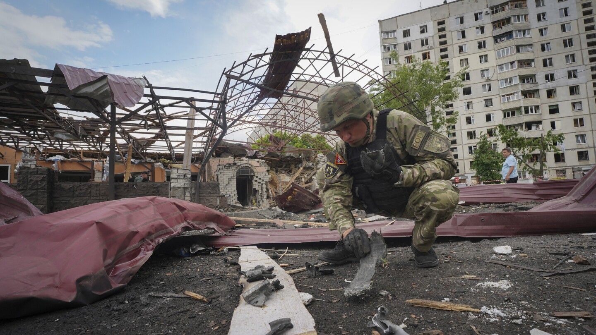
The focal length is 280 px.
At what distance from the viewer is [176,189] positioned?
22.7ft

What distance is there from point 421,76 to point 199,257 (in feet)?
49.0

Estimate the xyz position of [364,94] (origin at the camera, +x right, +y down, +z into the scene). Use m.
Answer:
(0.49, -0.55, 2.12)

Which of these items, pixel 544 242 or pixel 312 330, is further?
pixel 544 242

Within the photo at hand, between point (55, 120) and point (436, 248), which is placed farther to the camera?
point (55, 120)

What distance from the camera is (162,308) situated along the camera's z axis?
5.36ft

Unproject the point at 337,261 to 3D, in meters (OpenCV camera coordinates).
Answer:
(0.33, 0.77, 2.34)

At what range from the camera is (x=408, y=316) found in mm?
1292

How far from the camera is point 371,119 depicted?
217 cm

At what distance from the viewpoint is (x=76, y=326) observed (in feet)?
4.65

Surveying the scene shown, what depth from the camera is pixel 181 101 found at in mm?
6738

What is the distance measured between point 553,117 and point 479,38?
1162cm

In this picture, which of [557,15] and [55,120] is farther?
[557,15]

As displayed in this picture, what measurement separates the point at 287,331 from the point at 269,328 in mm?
92

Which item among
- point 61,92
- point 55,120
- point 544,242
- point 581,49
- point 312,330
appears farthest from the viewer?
point 581,49

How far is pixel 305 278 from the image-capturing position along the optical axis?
2.04 m

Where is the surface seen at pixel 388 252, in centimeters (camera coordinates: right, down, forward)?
(87, 82, 272)

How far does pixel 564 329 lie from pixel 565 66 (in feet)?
134

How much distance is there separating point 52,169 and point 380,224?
6.38 meters

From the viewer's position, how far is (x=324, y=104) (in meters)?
2.05

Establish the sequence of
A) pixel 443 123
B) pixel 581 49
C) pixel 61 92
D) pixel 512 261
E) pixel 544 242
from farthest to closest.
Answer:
pixel 581 49, pixel 443 123, pixel 61 92, pixel 544 242, pixel 512 261

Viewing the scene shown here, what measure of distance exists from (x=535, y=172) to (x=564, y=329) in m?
27.8

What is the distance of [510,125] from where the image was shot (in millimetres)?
30438
